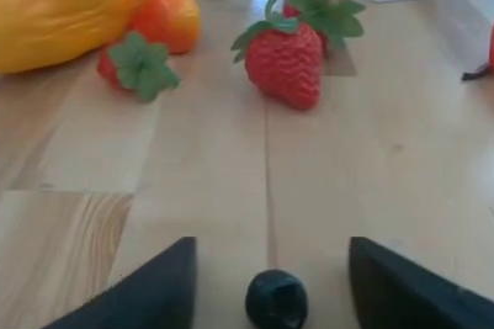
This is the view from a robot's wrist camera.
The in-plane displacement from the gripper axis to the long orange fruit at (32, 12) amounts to 97 mm left and 67 mm up.
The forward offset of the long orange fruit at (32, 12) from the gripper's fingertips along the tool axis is 80 mm.
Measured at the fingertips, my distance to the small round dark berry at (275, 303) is 16 mm.
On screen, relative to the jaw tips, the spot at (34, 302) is lower.
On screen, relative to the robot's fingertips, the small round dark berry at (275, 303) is lower.
